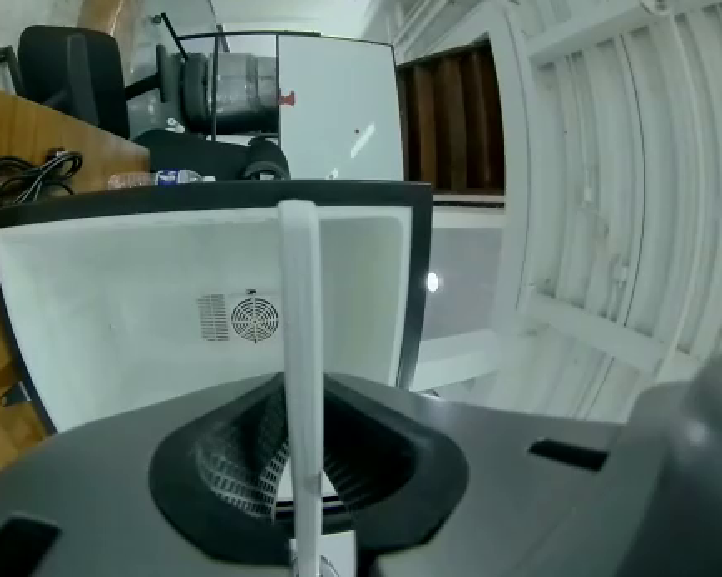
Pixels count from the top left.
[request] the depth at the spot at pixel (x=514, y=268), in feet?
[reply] Roughly 5.3 ft from the viewpoint.
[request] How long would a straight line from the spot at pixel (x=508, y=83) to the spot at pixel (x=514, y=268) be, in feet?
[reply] That's roughly 3.9 ft.
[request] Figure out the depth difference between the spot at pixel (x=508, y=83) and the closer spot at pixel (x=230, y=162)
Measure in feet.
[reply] About 1.9 ft further away.
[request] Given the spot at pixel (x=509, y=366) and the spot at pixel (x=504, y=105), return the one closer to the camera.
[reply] The spot at pixel (x=504, y=105).
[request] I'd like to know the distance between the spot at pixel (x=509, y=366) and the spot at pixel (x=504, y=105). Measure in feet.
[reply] About 5.8 ft.
